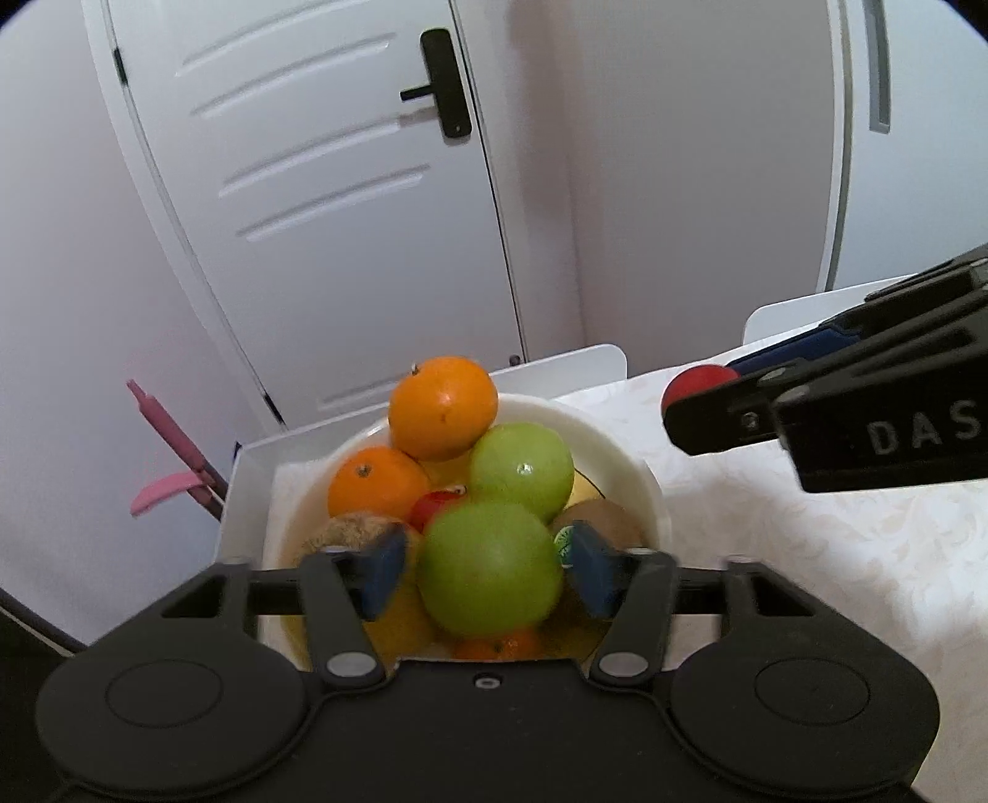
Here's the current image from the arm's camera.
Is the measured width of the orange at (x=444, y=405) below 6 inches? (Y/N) Y.
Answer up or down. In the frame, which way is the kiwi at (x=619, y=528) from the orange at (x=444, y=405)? Down.
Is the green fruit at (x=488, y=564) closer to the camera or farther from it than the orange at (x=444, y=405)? Closer.
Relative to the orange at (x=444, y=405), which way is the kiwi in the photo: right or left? Right.
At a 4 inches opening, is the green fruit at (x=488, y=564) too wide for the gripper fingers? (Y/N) N.
